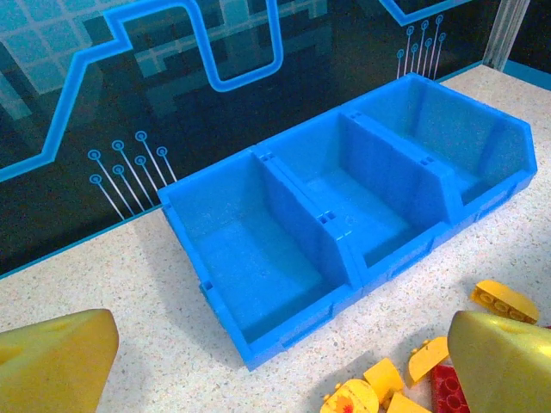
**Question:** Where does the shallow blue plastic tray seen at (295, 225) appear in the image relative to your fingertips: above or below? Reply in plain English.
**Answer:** In the image, the shallow blue plastic tray seen at (295, 225) is above the fingertips.

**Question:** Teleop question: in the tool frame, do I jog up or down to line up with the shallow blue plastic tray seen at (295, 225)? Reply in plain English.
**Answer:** In the gripper frame, pointing straight at the shallow blue plastic tray seen at (295, 225) requires the gripper to move down.

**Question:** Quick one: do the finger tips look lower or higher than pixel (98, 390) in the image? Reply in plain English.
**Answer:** In the image, the finger tips appear higher than pixel (98, 390).

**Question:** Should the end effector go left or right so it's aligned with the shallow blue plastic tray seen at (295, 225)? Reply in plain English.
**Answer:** With the gripper as reference, the shallow blue plastic tray sits to the right.

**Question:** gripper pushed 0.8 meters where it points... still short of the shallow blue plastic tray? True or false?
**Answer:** False.

